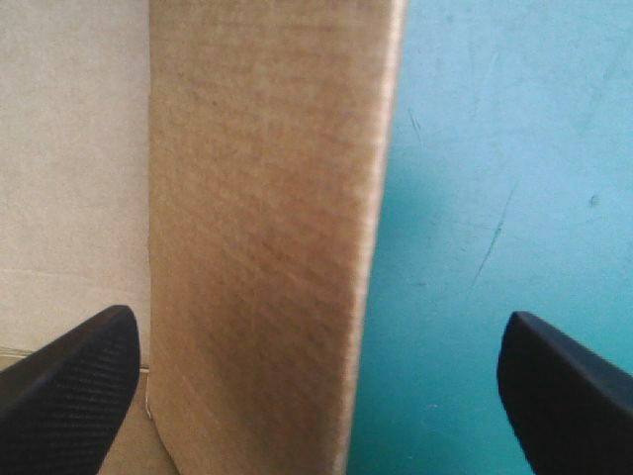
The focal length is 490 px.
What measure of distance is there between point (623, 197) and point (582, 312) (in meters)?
0.048

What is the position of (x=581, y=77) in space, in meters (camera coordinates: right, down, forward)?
(0.096, -0.049, 0.178)

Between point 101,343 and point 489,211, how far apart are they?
145mm

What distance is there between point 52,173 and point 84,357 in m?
0.119

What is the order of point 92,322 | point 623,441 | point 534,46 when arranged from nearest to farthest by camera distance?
point 623,441, point 92,322, point 534,46

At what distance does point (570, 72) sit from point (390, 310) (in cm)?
11.1

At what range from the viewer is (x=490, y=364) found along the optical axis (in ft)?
0.670

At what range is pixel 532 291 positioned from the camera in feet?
0.646

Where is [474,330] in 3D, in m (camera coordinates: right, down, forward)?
(0.065, 0.047, 0.201)

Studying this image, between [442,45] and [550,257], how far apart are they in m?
0.092

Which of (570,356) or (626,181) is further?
(626,181)

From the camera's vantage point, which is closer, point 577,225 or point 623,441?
point 623,441

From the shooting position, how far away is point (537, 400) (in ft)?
0.341

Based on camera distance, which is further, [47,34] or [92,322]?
[47,34]

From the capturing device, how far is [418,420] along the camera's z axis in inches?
8.31

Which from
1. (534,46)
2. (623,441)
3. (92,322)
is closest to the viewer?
(623,441)

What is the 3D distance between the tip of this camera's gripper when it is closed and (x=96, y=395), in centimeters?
5.1

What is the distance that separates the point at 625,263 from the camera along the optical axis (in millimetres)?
193

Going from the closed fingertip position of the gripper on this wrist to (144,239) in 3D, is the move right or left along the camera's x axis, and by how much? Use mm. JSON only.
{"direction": "left", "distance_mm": 69}

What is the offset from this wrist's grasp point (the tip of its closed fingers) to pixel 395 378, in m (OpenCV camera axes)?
(0.032, 0.037, 0.085)

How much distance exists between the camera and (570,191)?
0.615 feet

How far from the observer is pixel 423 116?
0.183m

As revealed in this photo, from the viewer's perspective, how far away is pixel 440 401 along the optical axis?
0.209 meters

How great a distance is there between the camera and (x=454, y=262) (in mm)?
195

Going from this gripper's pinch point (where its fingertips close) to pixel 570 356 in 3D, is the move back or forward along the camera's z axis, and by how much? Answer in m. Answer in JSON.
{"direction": "back", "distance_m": 0.027}

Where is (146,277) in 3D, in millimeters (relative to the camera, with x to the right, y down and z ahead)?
(-68, 25, 199)

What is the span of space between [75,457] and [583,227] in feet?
0.598
